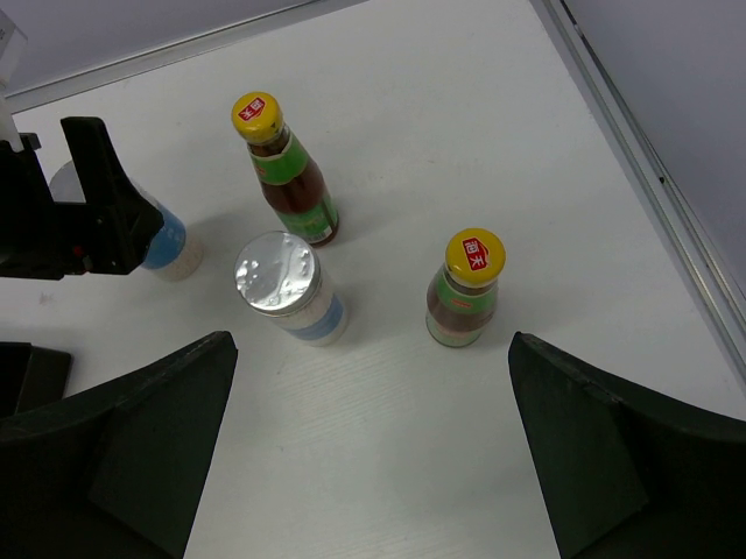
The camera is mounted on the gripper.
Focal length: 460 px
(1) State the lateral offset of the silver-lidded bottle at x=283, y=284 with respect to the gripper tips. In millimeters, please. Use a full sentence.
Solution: In the left-right direction, the silver-lidded bottle at x=283, y=284 is displaced from the claw by 57 mm left.
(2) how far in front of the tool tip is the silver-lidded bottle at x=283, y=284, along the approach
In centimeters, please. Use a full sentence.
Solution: Moving straight along its axis, the tool tip reaches the level of the silver-lidded bottle at x=283, y=284 after 11.4 cm.
